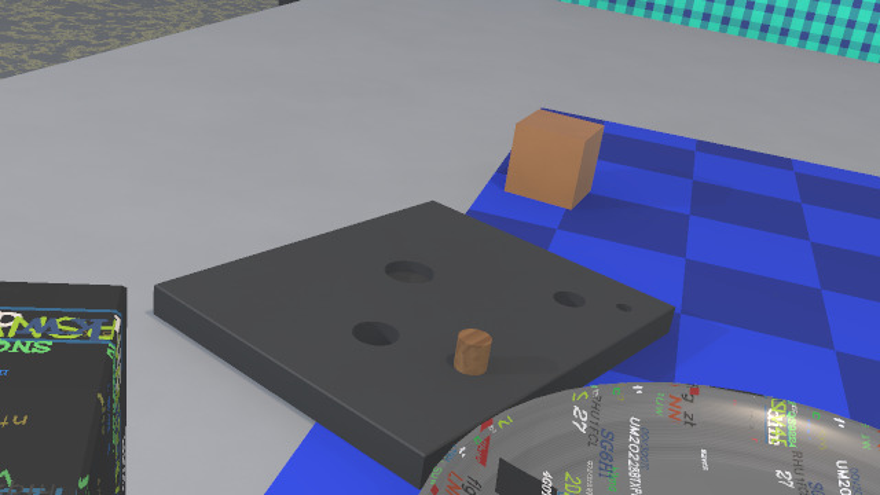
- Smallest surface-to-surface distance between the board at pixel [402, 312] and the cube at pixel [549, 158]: 6 centimetres
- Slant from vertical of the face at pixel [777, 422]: 58°
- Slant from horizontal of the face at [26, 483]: 0°
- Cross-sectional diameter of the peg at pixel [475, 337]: 1 centimetre
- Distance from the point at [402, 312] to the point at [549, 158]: 17 centimetres
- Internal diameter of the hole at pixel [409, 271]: 2 centimetres
